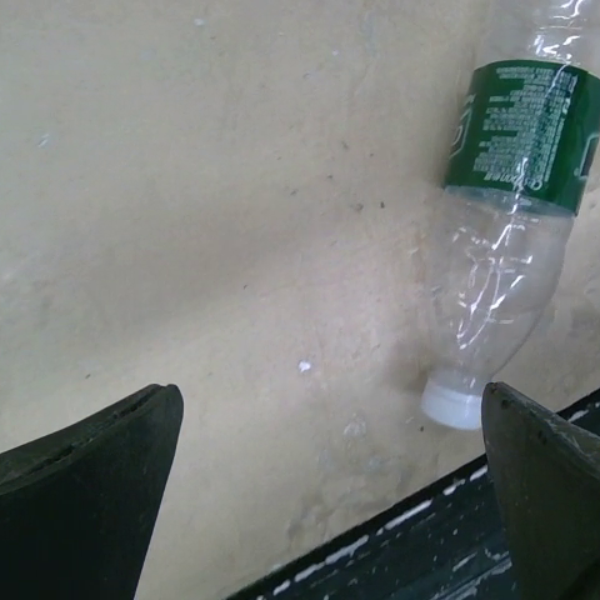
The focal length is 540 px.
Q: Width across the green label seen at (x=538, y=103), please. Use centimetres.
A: approximately 6.0 centimetres
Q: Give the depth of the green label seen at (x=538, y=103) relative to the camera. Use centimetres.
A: approximately 21.9 centimetres
